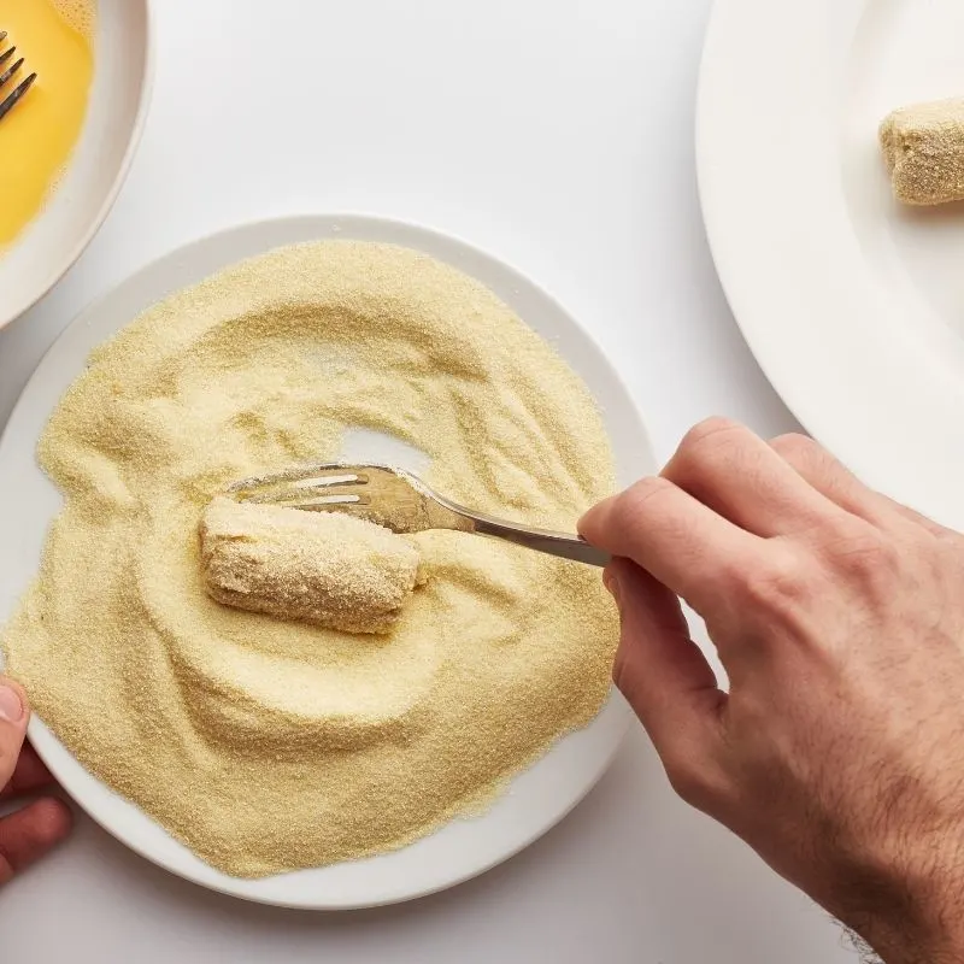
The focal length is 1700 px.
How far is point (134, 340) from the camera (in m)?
0.540
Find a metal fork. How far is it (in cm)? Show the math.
Position in the image: (398, 506)
Edge pixels: (235, 485), (607, 557)
Size in the image = √((607 - 235)² + (557 - 485)²) = 379 px
Physical size ≈ 12.0 cm
Distance from the camera = focal length × physical size / size in the image = 1700 × 12.0 / 379 = 53.8 cm
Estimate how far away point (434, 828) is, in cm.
53.5
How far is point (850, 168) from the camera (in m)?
0.575
